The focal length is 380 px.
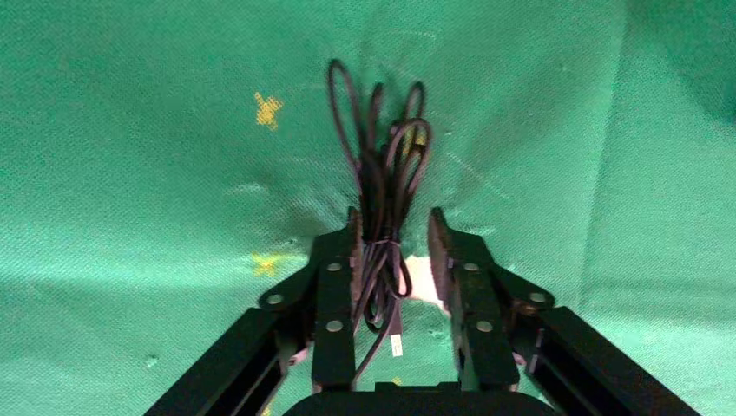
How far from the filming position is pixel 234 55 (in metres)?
0.16

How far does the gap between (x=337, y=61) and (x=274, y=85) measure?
0.096ft

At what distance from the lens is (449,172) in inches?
6.98

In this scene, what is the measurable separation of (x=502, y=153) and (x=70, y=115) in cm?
19.1

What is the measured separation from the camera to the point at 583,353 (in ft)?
0.26

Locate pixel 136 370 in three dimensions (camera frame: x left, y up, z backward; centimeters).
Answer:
(11.1, -7.5, -17.8)

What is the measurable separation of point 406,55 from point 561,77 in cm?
7.4

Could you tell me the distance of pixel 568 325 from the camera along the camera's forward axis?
8.7 cm

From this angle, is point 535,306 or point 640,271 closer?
point 535,306

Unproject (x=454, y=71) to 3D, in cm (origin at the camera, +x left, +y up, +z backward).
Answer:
(-3.8, 6.4, -17.1)

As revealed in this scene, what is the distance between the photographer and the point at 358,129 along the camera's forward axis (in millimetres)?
170

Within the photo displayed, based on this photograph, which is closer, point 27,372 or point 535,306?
point 535,306

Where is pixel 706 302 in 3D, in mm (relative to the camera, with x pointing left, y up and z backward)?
(-182, -49, -203)

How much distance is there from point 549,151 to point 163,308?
0.644ft

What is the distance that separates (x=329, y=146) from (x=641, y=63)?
154 millimetres

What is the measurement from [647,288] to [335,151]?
17.7 cm

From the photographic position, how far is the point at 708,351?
0.21 metres

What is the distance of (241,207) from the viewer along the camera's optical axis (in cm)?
17.1

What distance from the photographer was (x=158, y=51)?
15.8 cm

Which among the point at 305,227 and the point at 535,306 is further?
the point at 305,227

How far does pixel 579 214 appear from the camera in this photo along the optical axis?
0.19m
